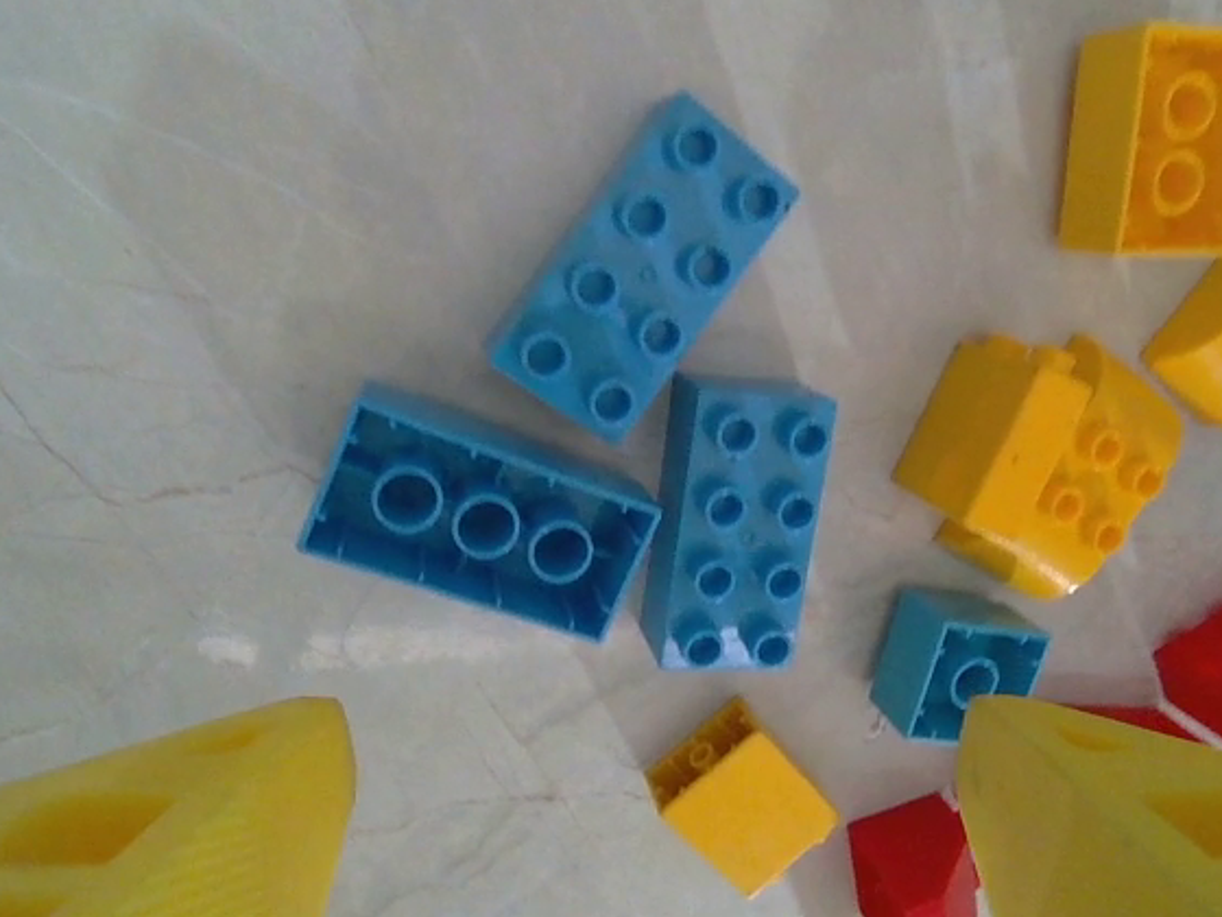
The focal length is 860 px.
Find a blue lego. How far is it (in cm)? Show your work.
Pixel: (954, 645)
Endpoints: (882, 648), (1028, 693)
Span in pixels = √((1028 - 882)² + (693 - 648)²) = 153 px
Physical span ≈ 3.7 cm
Depth = focal length · physical span / span in pixels = 860 · 3.7 / 153 = 20.8 cm
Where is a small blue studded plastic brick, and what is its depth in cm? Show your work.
Pixel: (673, 228)
Endpoints: (547, 402), (737, 138)
Span in pixels = √((737 - 547)² + (402 - 138)²) = 325 px
Physical span ≈ 6.3 cm
Depth = focal length · physical span / span in pixels = 860 · 6.3 / 325 = 16.7 cm
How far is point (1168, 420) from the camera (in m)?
0.210
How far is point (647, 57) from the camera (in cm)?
17.5
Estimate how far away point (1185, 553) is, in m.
0.242
